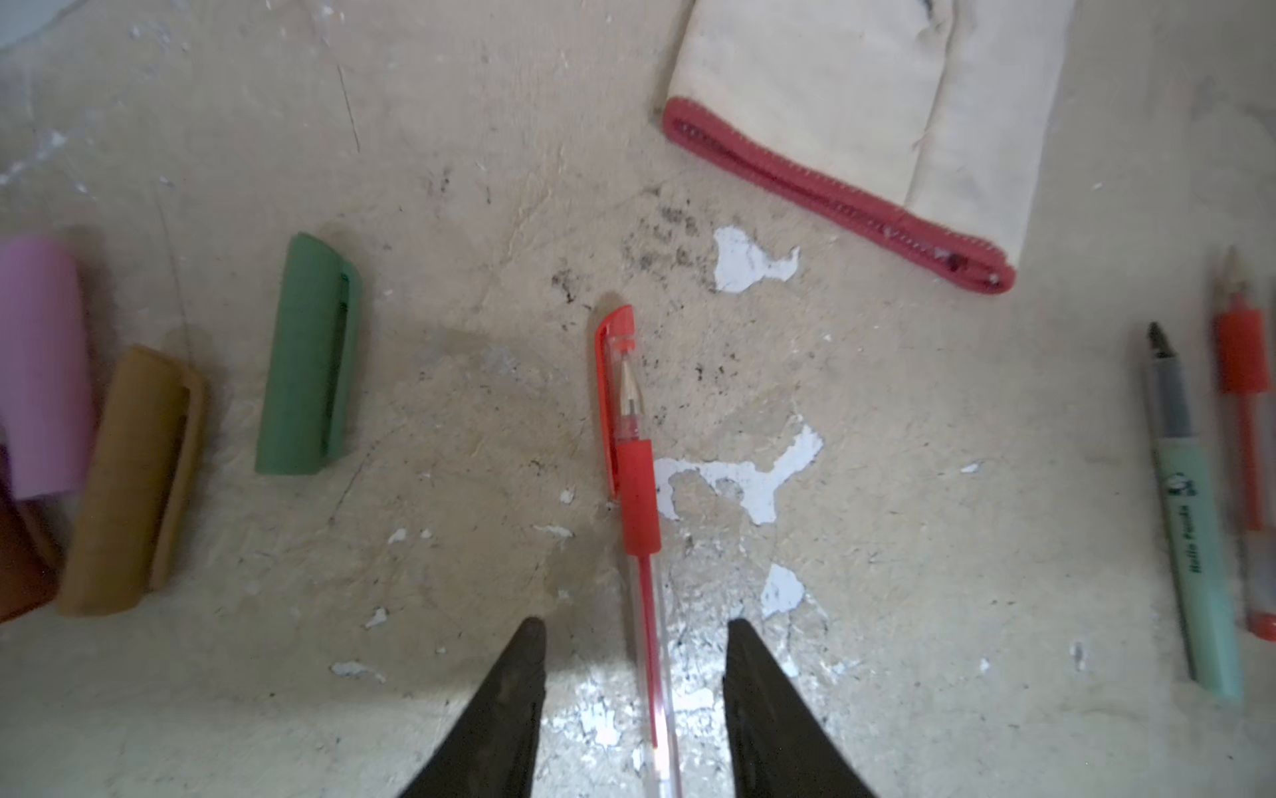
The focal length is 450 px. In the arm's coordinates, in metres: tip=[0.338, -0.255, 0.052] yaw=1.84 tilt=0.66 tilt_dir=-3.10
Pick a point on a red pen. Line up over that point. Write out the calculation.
Red pen: at (638, 511)
Going straight down, the gripper lands at: (610, 608)
Error right in the picture ~ 0.006 m
Error up in the picture ~ 0.026 m
Picture right, in the arm's axes = (cos(yaw), sin(yaw)) = (cos(1.84), sin(1.84)) = (-0.266, 0.964)
Picture up, in the arm's axes = (-sin(yaw), cos(yaw)) = (-0.964, -0.266)
Move = error right * picture right + error up * picture up = 0.006 * (-0.266, 0.964) + 0.026 * (-0.964, -0.266) = (-0.027, -0.001) m
Target = tip + move = (0.338, -0.255) + (-0.027, -0.001) = (0.311, -0.256) m
Length of the move = sqrt((-0.027)**2 + (-0.001)**2) = 0.027 m
Lined up before the move (within 0.02 m)? 0.027 >= 0.02, so no
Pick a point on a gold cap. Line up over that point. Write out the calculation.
Gold cap: at (131, 484)
Going straight down, the gripper lands at: (610, 608)
Error right in the picture ~ -0.112 m
Error up in the picture ~ 0.033 m
Picture right, in the arm's axes = (cos(yaw), sin(yaw)) = (cos(1.84), sin(1.84)) = (-0.266, 0.964)
Picture up, in the arm's axes = (-sin(yaw), cos(yaw)) = (-0.964, -0.266)
Move = error right * picture right + error up * picture up = -0.112 * (-0.266, 0.964) + 0.033 * (-0.964, -0.266) = (-0.002, -0.117) m
Target = tip + move = (0.338, -0.255) + (-0.002, -0.117) = (0.336, -0.372) m
Length of the move = sqrt((-0.002)**2 + (-0.117)**2) = 0.117 m
Lined up before the move (within 0.02 m)? 0.117 >= 0.02, so no
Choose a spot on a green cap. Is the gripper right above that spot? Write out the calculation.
Green cap: at (308, 360)
Going straight down, the gripper lands at: (610, 608)
Error right in the picture ~ -0.079 m
Error up in the picture ~ 0.061 m
Picture right, in the arm's axes = (cos(yaw), sin(yaw)) = (cos(1.84), sin(1.84)) = (-0.266, 0.964)
Picture up, in the arm's axes = (-sin(yaw), cos(yaw)) = (-0.964, -0.266)
Move = error right * picture right + error up * picture up = -0.079 * (-0.266, 0.964) + 0.061 * (-0.964, -0.266) = (-0.038, -0.092) m
Target = tip + move = (0.338, -0.255) + (-0.038, -0.092) = (0.300, -0.347) m
Length of the move = sqrt((-0.038)**2 + (-0.092)**2) = 0.100 m
Lined up (within 0.02 m)? 0.100 >= 0.02, so no
